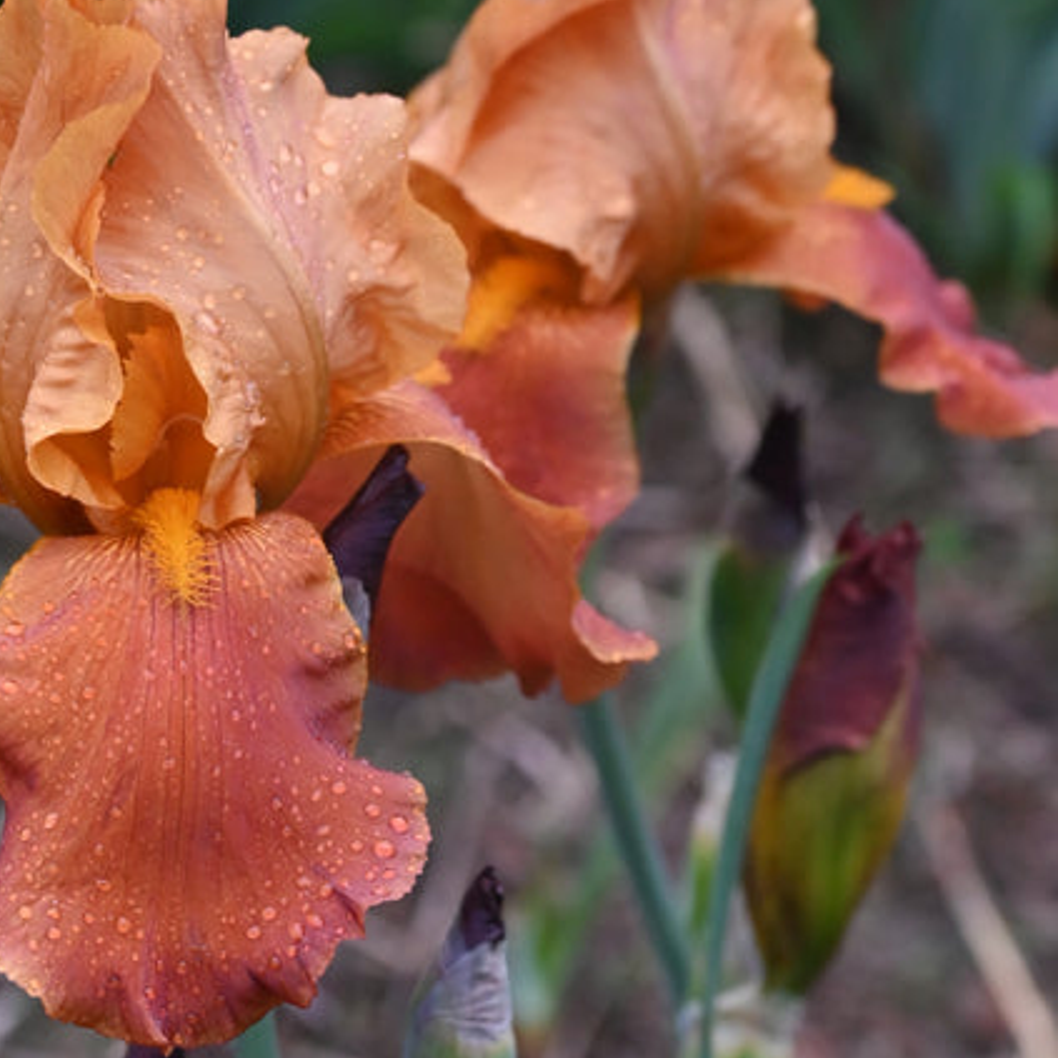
(1) What distance separates the pale orange petal @ 48,251 from the camera? Write numbers in words.
Solution: Fifteen inches
(2) Tell which is farther away: the green bud sheath @ 839,761 or the orange iris flower @ 181,498.
Solution: The green bud sheath
(3) The green bud sheath @ 839,761 less wide than 0.4 inches?
Solution: No
(4) How long is it, the green bud sheath @ 839,761? Write numbers in words.
Solution: Three inches
(5) Quick one: depth of the iris petal @ 173,776? Write numbers in words.
Solution: Fourteen inches
